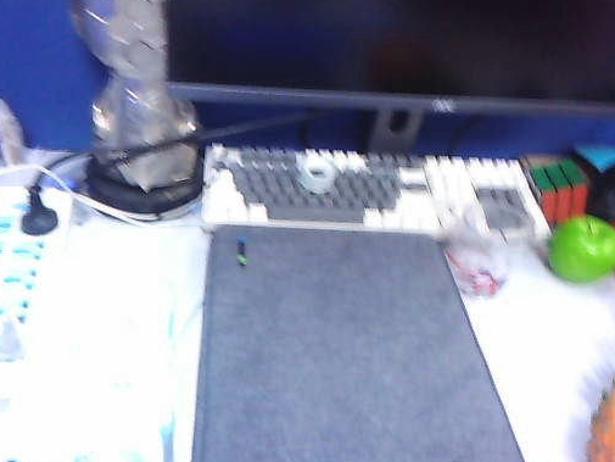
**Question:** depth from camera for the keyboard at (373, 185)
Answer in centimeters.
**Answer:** 72.1 cm

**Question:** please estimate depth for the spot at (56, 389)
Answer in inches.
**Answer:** 16.6 in

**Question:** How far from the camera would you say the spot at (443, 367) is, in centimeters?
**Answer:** 53.7 cm

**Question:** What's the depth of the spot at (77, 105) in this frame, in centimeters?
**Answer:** 72.5 cm

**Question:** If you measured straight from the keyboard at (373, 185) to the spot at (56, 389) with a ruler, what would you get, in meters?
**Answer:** 0.449 m

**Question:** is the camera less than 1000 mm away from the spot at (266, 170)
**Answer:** Yes

